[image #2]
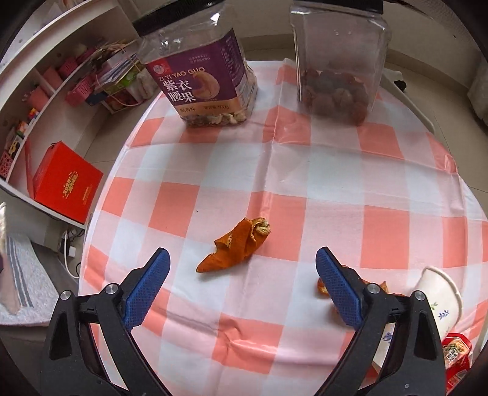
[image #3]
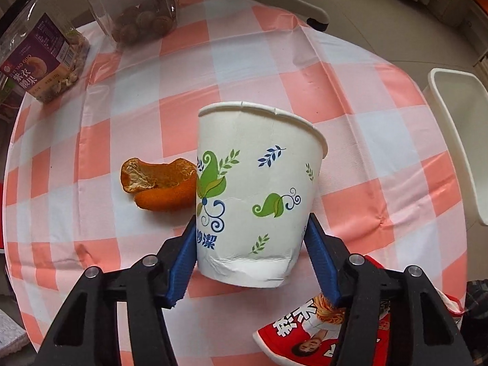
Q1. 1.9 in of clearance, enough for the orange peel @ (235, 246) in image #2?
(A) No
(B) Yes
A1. (B) Yes

